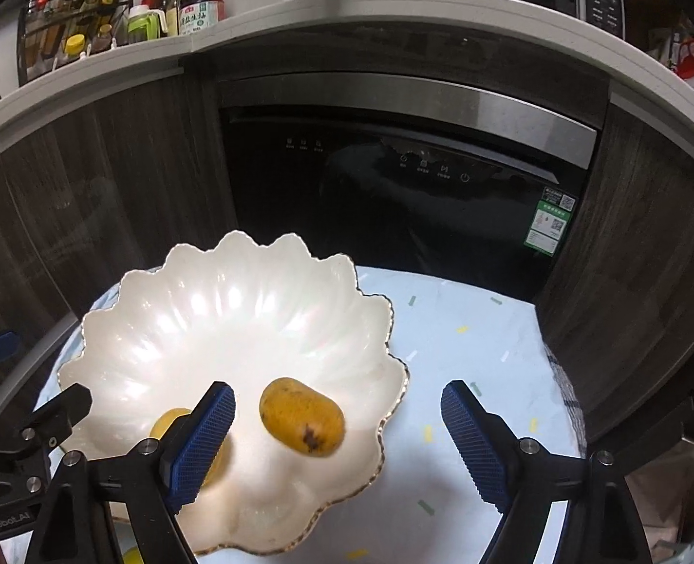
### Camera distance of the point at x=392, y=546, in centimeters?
About 14.3 cm.

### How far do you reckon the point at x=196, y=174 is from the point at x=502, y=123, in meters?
About 0.540 m.

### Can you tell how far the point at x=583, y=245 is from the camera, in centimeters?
About 28.8 cm.

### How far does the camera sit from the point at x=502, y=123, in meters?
About 0.268 m.

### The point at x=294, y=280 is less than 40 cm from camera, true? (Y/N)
Y.

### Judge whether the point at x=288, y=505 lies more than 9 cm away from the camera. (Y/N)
Y.

